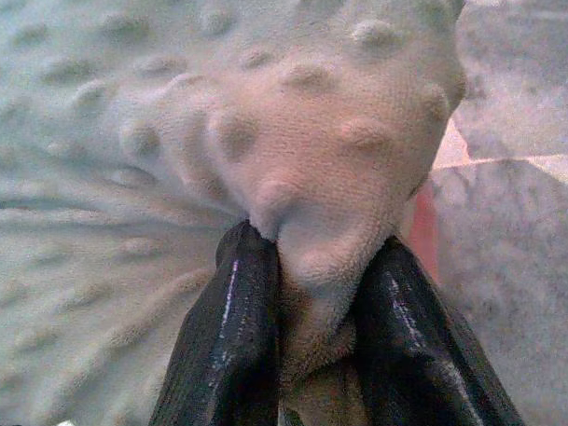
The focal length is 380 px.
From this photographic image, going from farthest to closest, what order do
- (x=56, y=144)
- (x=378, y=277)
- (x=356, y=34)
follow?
(x=56, y=144), (x=356, y=34), (x=378, y=277)

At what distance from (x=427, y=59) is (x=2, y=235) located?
0.134 m

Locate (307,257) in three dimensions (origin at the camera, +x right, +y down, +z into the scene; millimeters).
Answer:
(4, 8, 68)

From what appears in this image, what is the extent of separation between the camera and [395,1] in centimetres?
8.8

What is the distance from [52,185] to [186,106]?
0.187 ft

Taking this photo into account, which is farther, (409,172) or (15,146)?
(15,146)

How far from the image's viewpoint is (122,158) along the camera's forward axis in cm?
10.1

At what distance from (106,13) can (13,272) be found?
3.35 inches

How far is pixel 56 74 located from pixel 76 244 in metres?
0.052

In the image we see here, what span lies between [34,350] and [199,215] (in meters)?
0.065

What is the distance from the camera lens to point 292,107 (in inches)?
3.09

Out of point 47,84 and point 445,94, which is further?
point 47,84

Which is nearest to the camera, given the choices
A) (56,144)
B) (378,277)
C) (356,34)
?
(378,277)

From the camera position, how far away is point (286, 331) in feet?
0.253

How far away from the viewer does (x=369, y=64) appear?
0.274ft

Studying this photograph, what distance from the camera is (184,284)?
0.352ft

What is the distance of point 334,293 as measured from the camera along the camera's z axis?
0.067 m

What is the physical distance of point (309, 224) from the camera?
70mm

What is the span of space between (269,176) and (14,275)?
0.096 meters

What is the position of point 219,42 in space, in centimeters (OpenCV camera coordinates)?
(-1.8, -4.6, 10.2)

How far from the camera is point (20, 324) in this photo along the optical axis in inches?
4.40

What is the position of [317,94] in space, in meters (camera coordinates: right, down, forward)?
(0.007, -0.025, 0.080)

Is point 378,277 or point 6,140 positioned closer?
point 378,277
